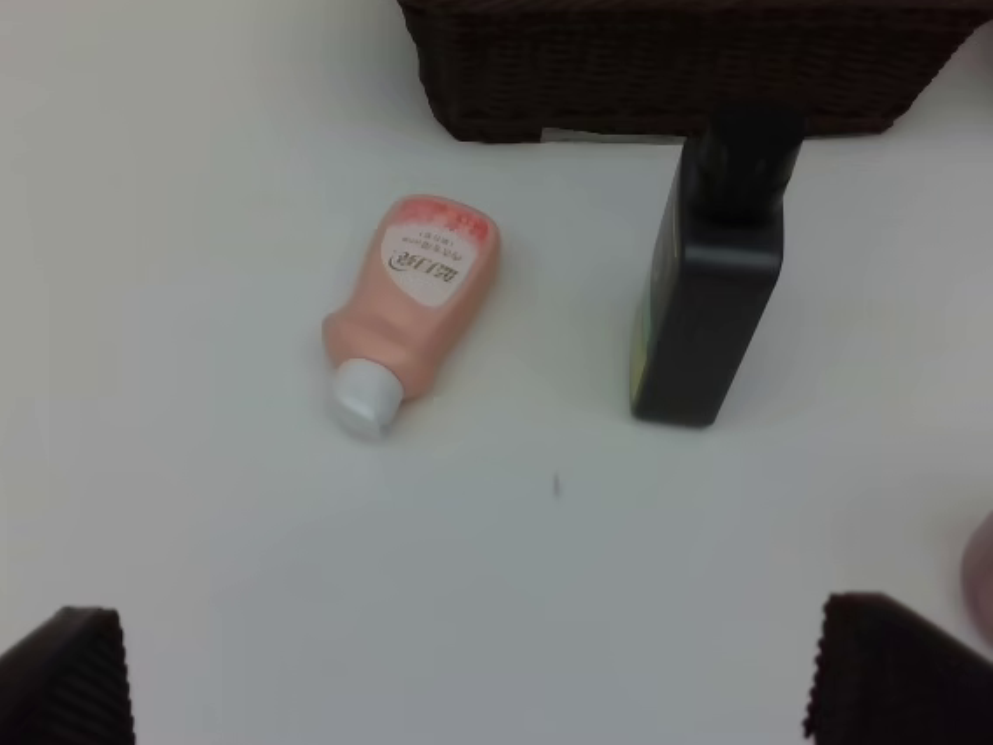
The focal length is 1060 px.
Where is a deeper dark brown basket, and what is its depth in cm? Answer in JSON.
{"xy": [598, 41], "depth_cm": 46.9}
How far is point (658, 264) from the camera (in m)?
0.403
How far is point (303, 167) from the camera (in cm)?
51.3
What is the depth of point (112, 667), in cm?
11.7
